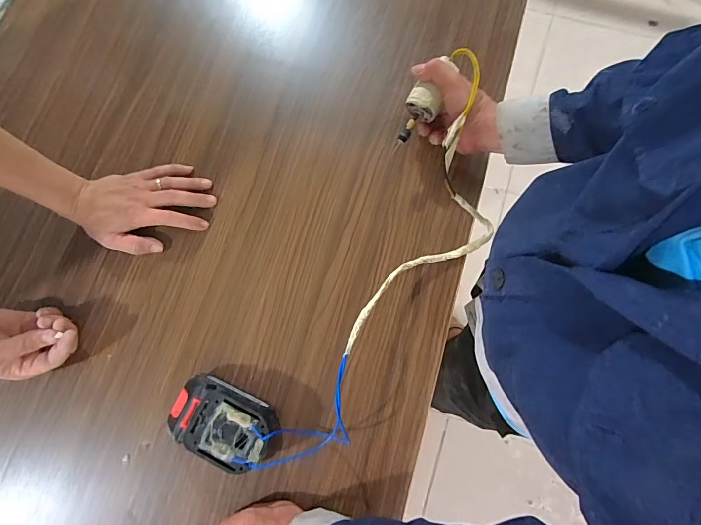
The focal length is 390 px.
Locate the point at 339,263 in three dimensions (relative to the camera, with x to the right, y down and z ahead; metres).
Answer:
(-0.014, 0.002, 0.518)

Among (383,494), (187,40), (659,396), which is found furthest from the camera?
(187,40)

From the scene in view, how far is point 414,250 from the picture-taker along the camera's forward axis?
0.52m

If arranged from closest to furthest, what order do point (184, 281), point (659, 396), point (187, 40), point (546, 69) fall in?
1. point (659, 396)
2. point (184, 281)
3. point (187, 40)
4. point (546, 69)

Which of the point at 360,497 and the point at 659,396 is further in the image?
the point at 360,497

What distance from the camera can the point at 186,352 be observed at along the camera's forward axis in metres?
0.51

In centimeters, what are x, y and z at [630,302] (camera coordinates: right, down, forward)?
(14.5, 2.1, 20.1)

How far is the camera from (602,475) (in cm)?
19.2

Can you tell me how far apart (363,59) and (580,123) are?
337mm

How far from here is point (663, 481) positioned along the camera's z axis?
0.16 metres

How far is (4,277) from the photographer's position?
1.767ft

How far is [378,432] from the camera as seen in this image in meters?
0.47

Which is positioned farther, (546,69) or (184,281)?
(546,69)

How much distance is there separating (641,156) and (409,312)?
0.31 metres

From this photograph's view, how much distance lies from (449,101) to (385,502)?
0.48 meters

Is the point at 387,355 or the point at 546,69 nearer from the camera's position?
the point at 387,355

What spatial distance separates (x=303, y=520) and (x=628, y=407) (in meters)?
0.35

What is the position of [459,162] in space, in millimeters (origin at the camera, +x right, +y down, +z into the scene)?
(151, -139, 537)

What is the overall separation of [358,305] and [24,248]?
19.12 inches

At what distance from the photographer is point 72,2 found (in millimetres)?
679

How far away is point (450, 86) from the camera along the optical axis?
0.46 meters

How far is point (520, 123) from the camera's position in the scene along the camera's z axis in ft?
1.47

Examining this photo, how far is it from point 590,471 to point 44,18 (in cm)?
94.2
